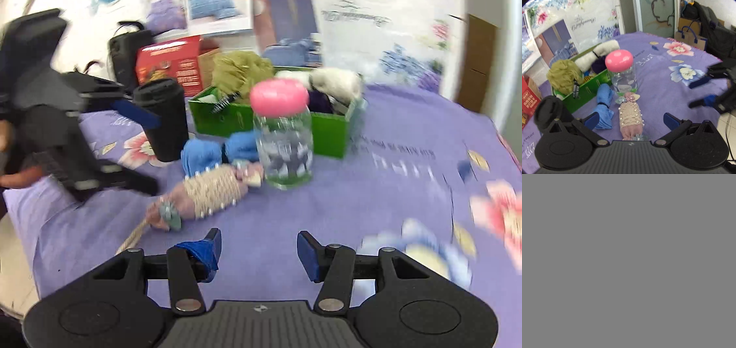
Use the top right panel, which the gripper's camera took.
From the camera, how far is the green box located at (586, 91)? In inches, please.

10.4 in

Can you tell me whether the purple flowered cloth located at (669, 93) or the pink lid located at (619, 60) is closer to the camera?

The pink lid

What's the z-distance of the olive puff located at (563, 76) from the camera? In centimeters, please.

23.1 cm

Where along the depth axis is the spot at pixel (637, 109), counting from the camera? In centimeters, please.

21.6 cm

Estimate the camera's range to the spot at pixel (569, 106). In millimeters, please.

245 mm

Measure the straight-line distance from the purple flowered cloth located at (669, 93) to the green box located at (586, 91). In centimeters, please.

23.3 cm

